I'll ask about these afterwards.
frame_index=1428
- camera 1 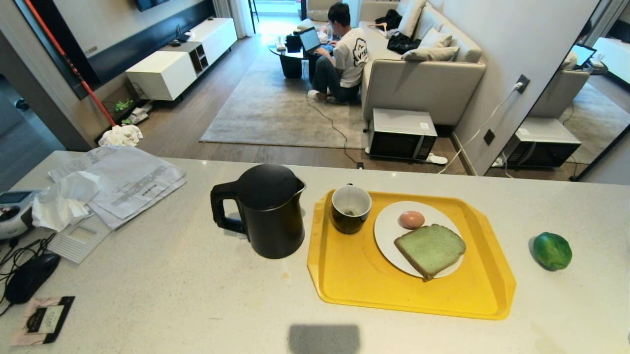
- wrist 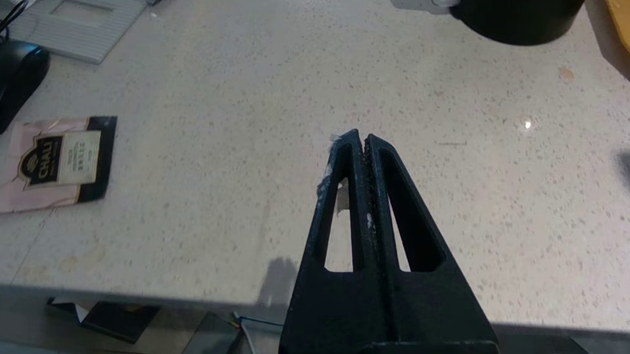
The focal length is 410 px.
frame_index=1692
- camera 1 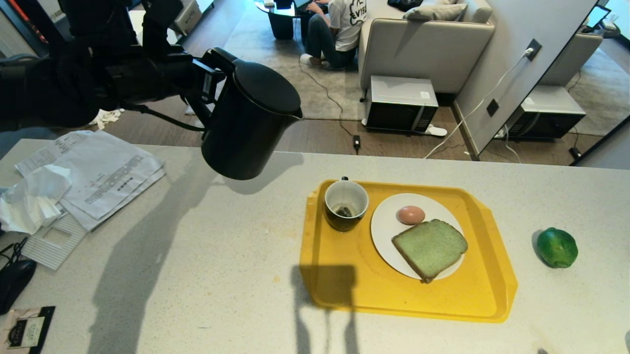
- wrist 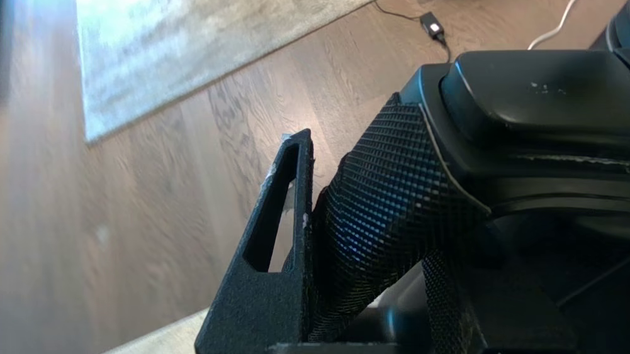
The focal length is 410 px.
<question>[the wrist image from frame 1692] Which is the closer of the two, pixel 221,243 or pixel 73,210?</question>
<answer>pixel 221,243</answer>
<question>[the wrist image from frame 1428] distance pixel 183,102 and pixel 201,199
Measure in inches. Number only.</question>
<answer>4.3</answer>
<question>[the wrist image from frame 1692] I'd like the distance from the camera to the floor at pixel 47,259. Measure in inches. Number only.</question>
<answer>63.8</answer>
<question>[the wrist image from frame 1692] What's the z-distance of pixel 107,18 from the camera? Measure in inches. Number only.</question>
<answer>81.0</answer>
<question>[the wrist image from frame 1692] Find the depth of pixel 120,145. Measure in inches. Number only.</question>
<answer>67.7</answer>
